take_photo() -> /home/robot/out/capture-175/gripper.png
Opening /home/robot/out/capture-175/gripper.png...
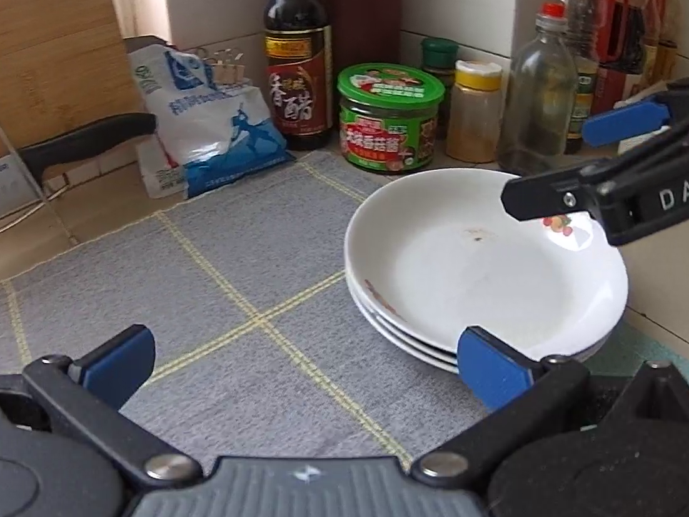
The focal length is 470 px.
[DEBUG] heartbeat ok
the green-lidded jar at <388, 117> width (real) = 3.7 in
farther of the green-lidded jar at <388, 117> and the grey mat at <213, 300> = The green-lidded jar
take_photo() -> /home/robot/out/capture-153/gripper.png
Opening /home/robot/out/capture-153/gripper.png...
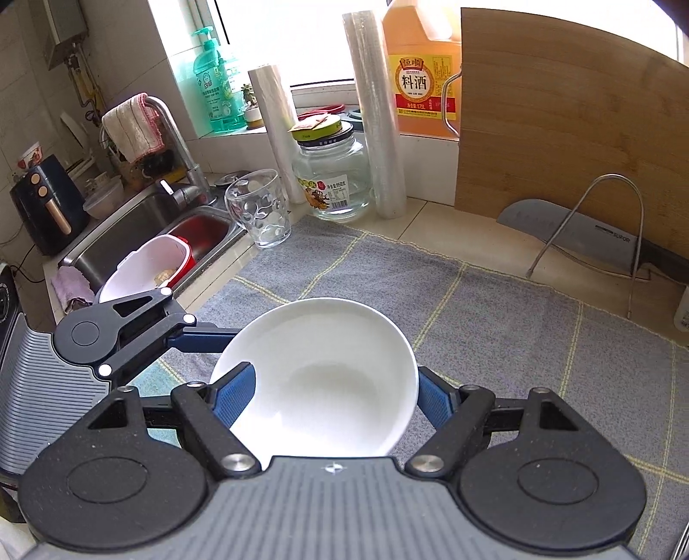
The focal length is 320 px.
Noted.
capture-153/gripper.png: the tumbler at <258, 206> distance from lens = 16.6 in
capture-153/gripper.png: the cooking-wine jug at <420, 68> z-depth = 13.2 in
